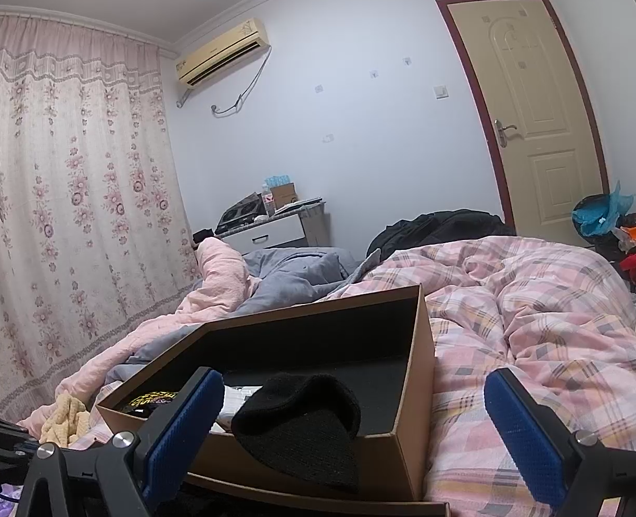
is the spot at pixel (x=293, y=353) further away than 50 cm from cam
No.

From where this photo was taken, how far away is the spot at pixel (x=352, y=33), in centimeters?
189.4 cm.

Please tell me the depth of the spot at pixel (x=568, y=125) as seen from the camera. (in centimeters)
157.8 cm.

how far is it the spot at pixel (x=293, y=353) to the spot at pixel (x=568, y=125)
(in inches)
93.0 in.

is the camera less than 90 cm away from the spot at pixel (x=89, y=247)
No.

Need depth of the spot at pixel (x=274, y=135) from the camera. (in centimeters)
225.2 cm.

